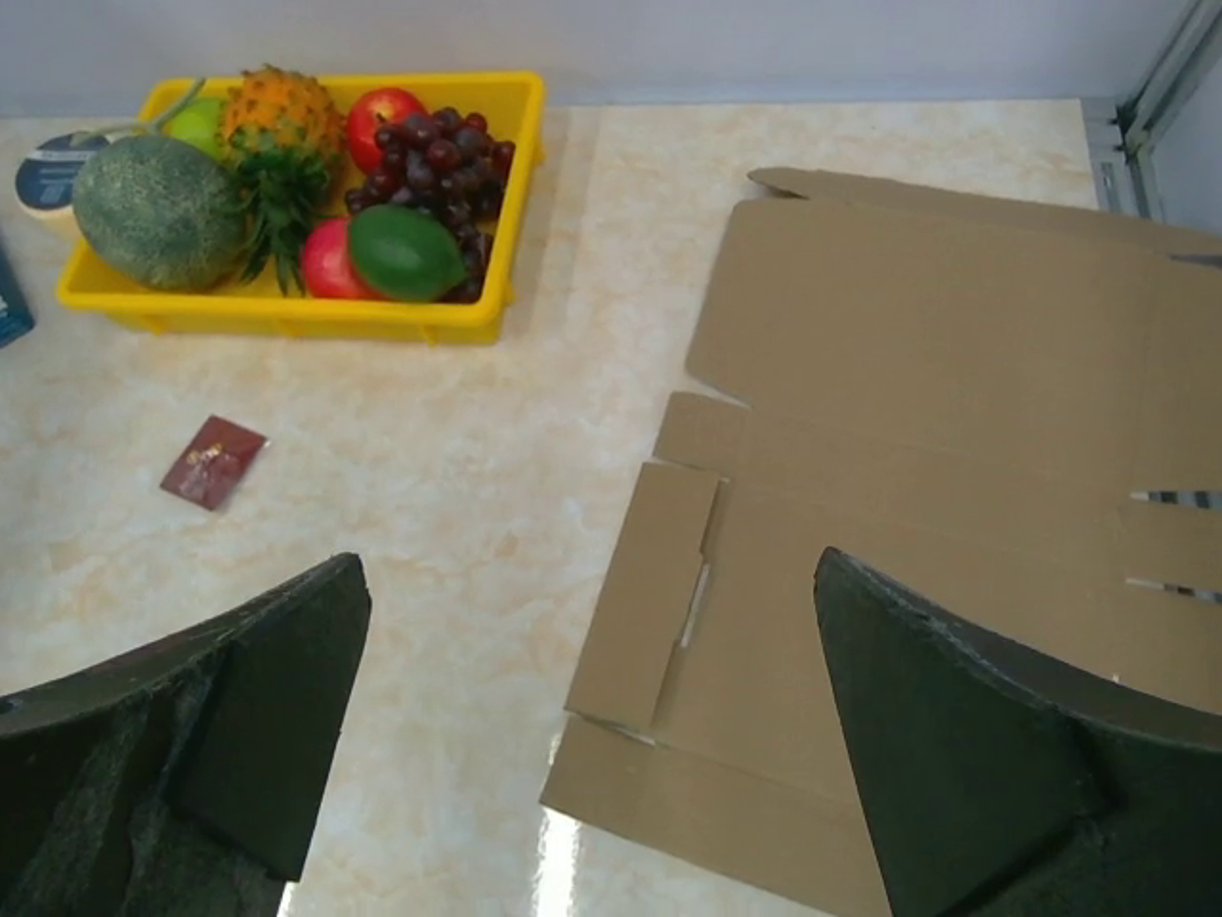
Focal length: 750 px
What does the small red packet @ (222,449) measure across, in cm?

about 6.8 centimeters

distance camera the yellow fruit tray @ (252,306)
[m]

about 0.564 meters

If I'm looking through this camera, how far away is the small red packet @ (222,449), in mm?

about 588 millimeters

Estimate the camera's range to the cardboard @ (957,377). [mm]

about 540 millimeters

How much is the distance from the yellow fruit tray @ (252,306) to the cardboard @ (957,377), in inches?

about 20.7 inches

